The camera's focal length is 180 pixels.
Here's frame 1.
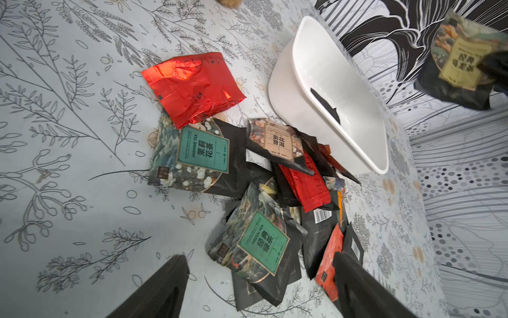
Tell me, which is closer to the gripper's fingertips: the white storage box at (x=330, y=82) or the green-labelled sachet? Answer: green-labelled sachet
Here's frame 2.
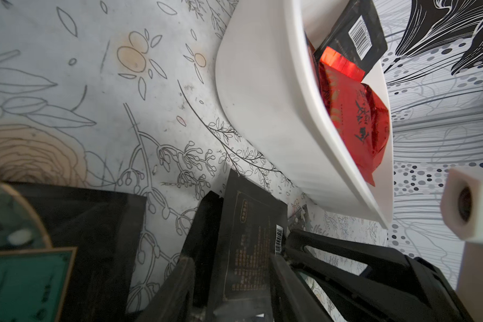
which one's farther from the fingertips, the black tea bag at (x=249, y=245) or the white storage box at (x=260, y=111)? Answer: white storage box
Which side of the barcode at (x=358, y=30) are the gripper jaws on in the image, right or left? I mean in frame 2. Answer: left
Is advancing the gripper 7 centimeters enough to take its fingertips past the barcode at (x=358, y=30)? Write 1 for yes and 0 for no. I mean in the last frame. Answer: 0
